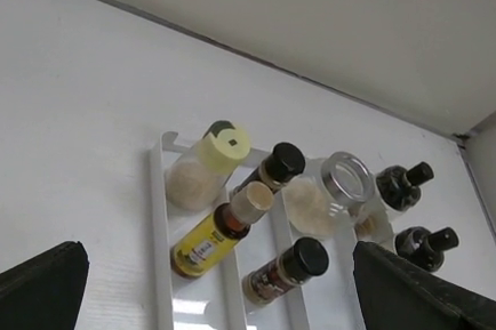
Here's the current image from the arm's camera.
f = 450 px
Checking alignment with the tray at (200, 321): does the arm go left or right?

left

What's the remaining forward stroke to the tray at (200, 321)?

approx. 11.0 cm

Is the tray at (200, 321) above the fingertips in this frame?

no

